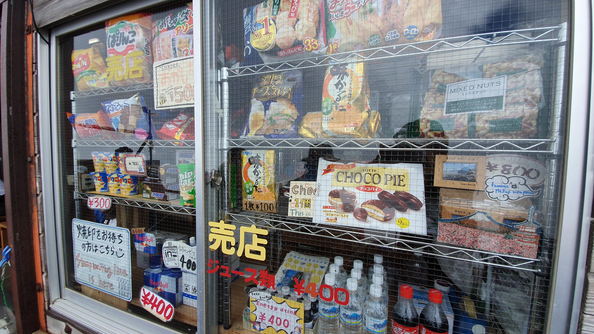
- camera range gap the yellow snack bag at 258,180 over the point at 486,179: 0.185 m.
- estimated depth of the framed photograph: 0.647 m.
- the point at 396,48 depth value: 0.684 m.
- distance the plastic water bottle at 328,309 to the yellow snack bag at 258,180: 0.411 m.
